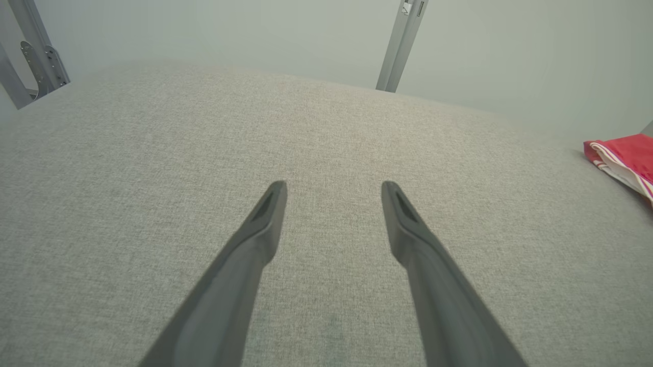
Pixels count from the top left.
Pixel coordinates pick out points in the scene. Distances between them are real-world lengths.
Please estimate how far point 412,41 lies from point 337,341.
73.2 cm
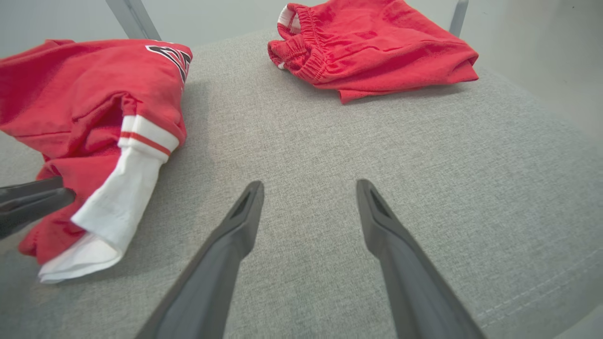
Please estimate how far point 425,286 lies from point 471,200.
13.1 cm
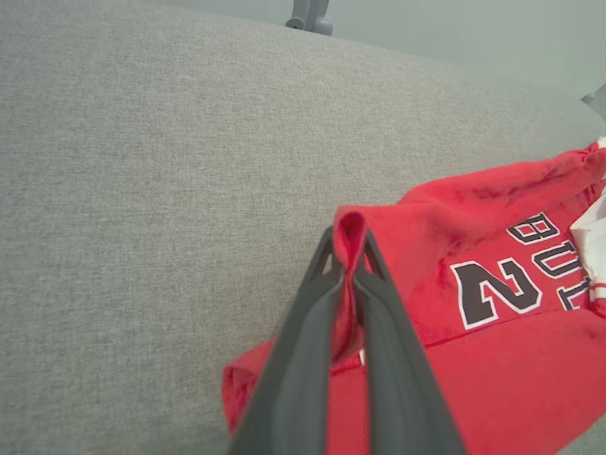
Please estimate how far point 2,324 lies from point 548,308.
31.6 cm
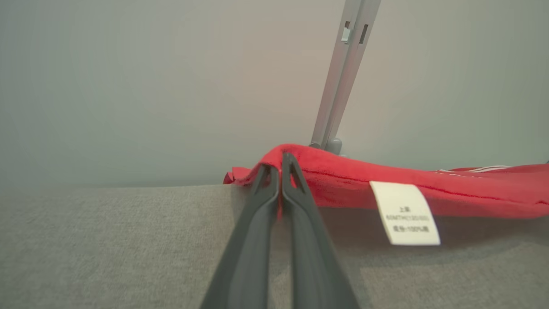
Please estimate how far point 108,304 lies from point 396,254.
18.2 cm
